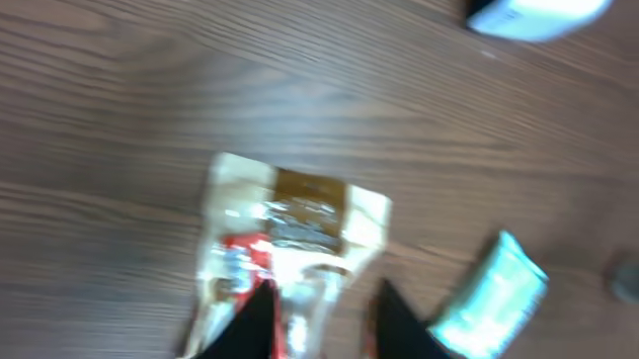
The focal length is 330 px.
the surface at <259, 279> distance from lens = 243 mm
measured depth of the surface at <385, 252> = 311 mm
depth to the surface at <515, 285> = 330 mm
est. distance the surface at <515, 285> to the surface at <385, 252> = 144 mm
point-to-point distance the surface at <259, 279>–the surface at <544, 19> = 311 mm
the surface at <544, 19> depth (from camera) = 269 mm
